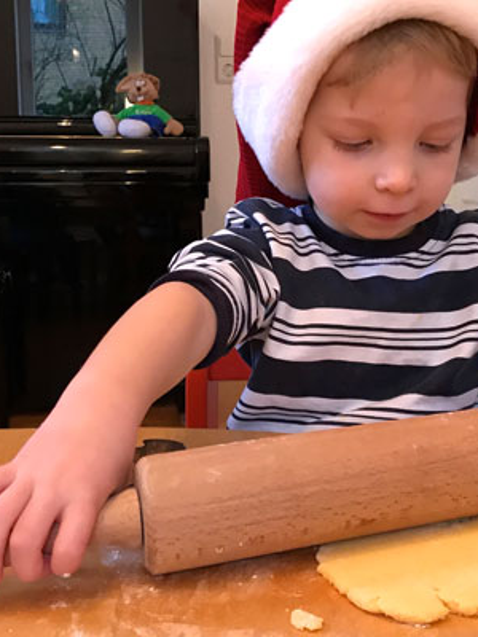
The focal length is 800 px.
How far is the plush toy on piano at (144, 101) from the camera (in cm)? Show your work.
Endpoints: (93, 125), (183, 125)
Physical size ≈ 29.6 cm
Size in pixels = 183 - 93 = 90 px
Distance = focal length × physical size / size in pixels = 800 × 29.6 / 90 = 263.1 cm
